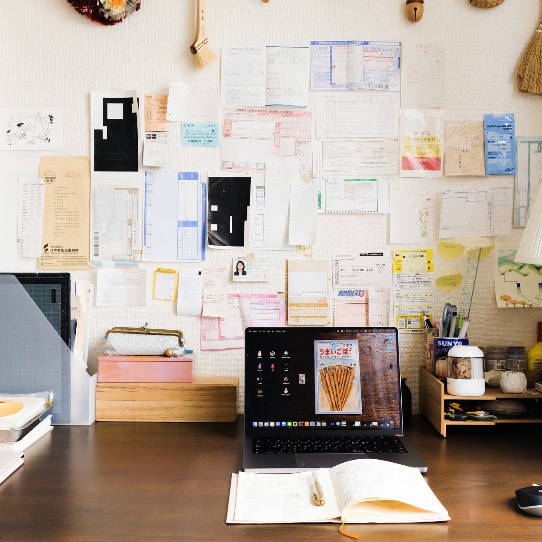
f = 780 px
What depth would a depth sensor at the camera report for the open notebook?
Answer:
1.21 metres
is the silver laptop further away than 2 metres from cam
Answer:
no
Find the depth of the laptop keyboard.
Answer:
1.40 metres
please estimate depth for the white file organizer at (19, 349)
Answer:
1.56 metres
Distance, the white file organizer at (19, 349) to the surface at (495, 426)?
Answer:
0.96 metres
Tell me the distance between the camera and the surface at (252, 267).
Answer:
1.66 metres
